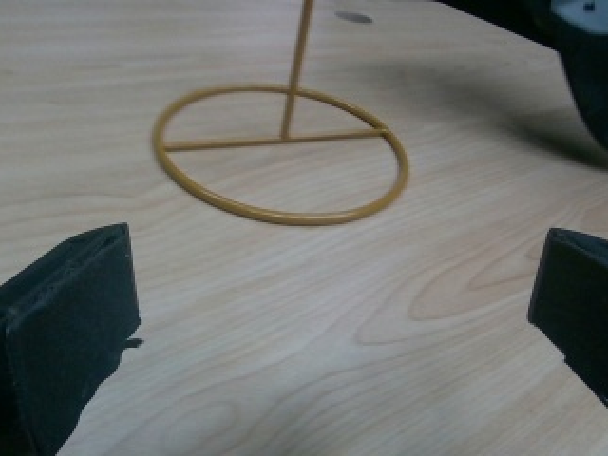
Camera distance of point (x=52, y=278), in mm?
Point (x=52, y=278) sits about 66 mm away.
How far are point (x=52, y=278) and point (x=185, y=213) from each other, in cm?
I get 13.7 cm.
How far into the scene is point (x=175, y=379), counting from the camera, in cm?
Point (x=175, y=379) sits about 13.8 cm away.
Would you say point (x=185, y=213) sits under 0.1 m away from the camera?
no
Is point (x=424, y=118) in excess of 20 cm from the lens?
yes
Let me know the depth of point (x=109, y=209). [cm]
Depth: 19.3 cm.
